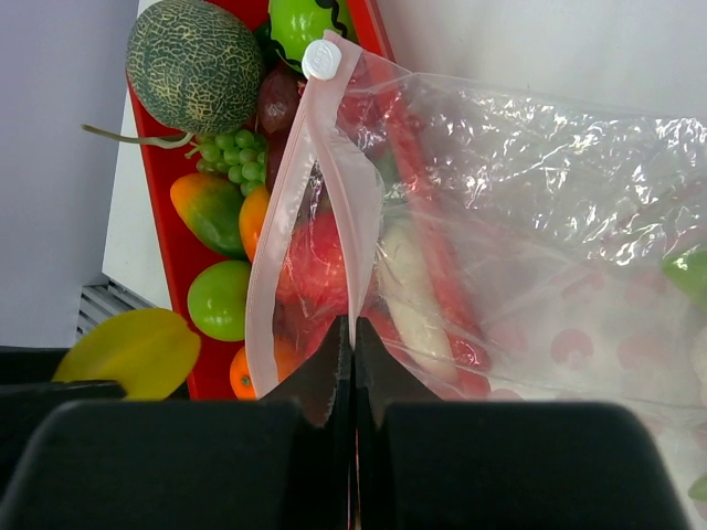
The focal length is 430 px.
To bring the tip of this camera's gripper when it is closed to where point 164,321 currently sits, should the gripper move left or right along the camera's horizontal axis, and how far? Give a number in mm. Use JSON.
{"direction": "left", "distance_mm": 126}

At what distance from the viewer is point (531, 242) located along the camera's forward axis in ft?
1.012

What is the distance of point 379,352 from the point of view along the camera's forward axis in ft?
0.353

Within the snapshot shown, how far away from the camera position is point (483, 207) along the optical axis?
0.322 m

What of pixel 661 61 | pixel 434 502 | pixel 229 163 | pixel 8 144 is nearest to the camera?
pixel 434 502

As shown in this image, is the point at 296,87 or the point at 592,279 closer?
the point at 592,279

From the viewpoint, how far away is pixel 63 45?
58.2 cm

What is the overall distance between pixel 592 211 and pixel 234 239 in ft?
1.005

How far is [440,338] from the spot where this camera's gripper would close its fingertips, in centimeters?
16.8

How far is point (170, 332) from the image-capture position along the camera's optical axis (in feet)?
0.924

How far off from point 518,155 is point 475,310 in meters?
0.118

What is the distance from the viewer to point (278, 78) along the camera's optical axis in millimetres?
382

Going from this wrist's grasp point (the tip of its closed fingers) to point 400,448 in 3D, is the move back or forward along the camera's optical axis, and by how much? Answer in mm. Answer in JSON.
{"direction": "back", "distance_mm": 116}

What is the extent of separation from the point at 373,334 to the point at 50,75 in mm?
683

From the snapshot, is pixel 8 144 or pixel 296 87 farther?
pixel 8 144

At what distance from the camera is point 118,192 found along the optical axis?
0.635 meters

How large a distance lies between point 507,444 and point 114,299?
2.425 feet

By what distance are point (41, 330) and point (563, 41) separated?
0.792m

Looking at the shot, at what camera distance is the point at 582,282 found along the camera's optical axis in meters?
0.293

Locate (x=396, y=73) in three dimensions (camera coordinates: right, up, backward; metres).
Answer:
(0.028, 0.144, -0.317)

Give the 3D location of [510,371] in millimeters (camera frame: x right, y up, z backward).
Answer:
(108, -72, -303)

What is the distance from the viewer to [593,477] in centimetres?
3.1

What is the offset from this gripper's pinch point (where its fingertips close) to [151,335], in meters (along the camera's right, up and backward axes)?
(-0.131, -0.023, -0.128)

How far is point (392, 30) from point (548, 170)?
0.190 m

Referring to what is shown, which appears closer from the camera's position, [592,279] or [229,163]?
[592,279]

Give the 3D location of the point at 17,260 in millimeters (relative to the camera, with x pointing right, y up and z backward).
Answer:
(-493, 14, -619)

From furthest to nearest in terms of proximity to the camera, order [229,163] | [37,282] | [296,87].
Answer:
[37,282] → [229,163] → [296,87]
